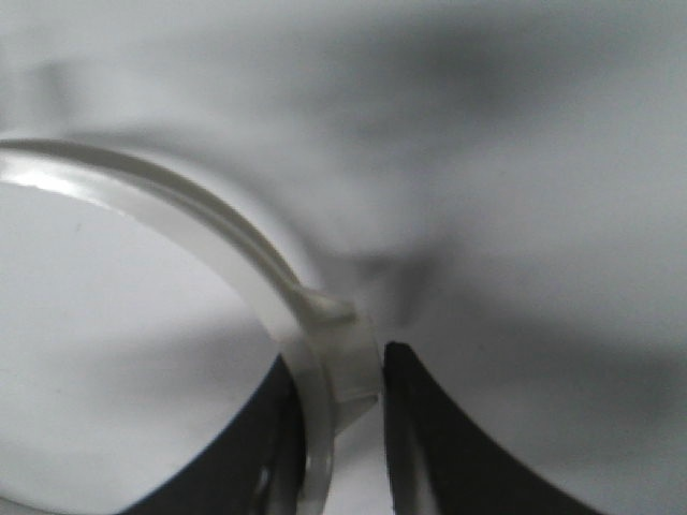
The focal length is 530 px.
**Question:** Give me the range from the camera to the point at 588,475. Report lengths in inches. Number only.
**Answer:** 5.7

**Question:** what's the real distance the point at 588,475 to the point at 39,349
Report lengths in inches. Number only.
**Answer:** 5.9

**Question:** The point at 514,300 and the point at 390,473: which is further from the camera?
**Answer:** point at 514,300

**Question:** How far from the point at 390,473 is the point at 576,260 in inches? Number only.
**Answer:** 3.4

